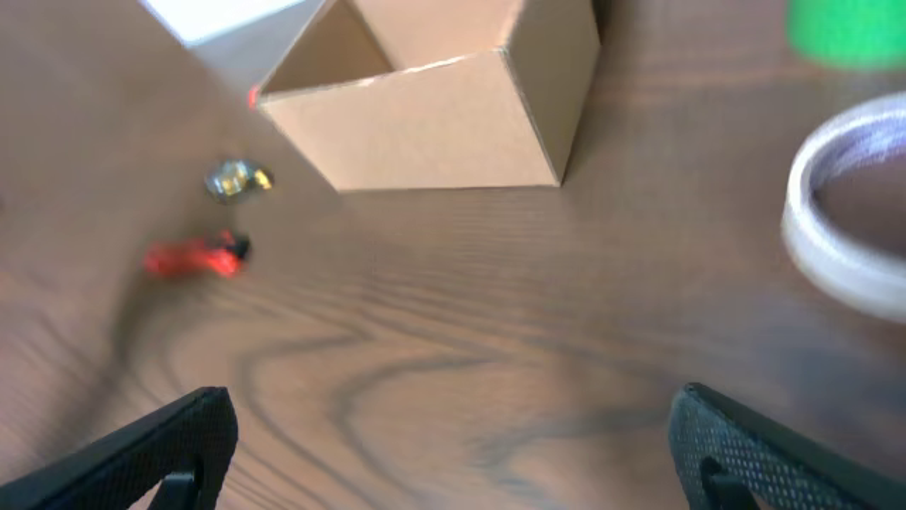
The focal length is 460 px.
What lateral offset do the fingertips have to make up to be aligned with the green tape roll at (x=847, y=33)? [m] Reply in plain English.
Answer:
The horizontal offset in the image from the tool tip to the green tape roll at (x=847, y=33) is 0.208 meters to the right.
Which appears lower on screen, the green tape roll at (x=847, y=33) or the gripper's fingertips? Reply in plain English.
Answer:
The gripper's fingertips are lower in the image.
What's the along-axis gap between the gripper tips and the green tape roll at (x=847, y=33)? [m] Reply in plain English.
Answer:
The approach depth from the fingertips to the green tape roll at (x=847, y=33) is about 0.195 meters.
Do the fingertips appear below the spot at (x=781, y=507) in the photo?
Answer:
No.
